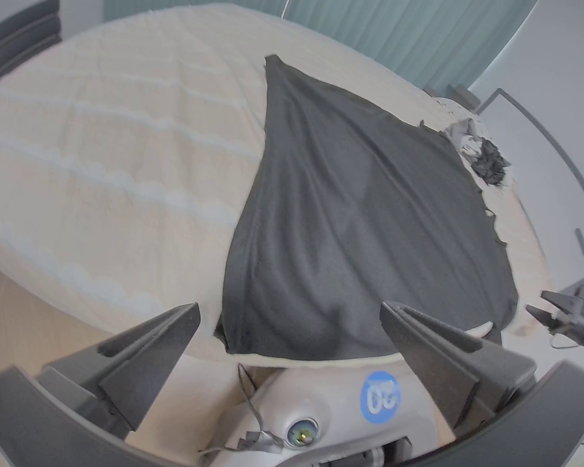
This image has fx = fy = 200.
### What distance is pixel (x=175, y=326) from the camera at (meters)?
0.075 m

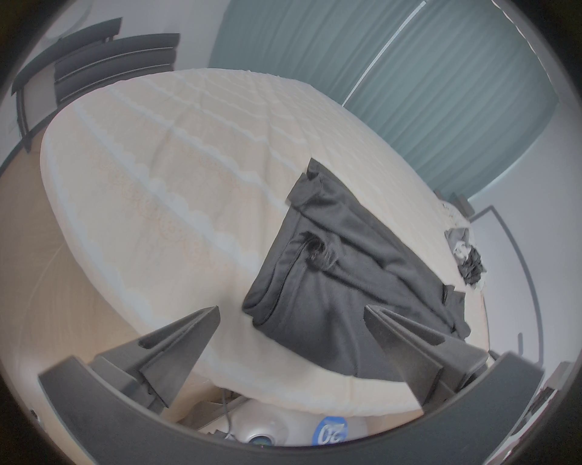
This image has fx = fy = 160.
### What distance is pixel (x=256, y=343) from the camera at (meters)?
0.096 m

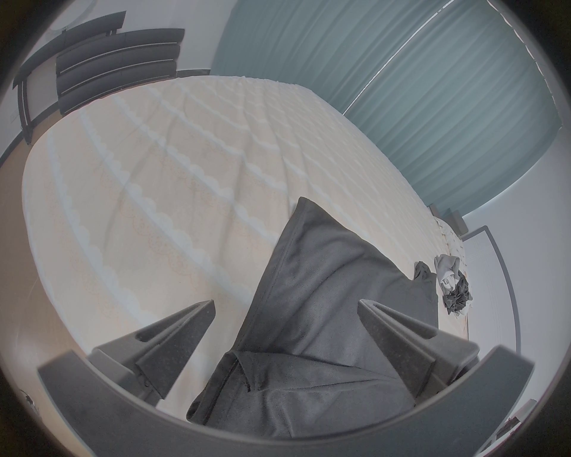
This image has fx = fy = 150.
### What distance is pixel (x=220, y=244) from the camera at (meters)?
0.159 m

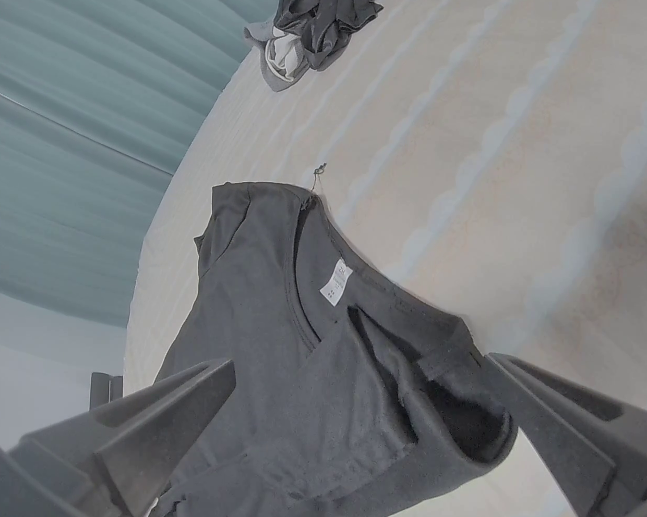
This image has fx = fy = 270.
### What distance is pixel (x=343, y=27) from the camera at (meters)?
0.294 m

